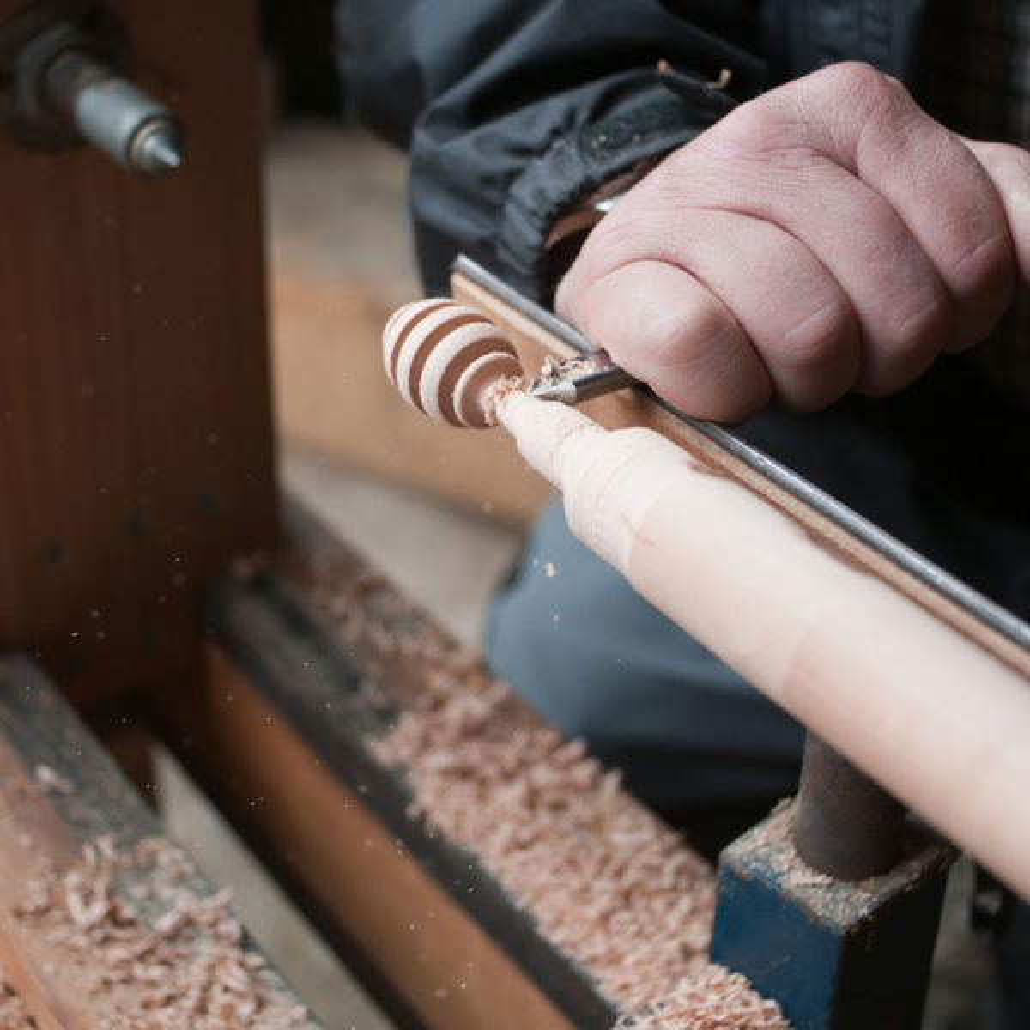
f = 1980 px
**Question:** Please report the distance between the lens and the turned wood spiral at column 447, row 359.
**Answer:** 62.1 centimeters.

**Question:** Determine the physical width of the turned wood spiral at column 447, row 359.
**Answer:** 3.6 centimeters.

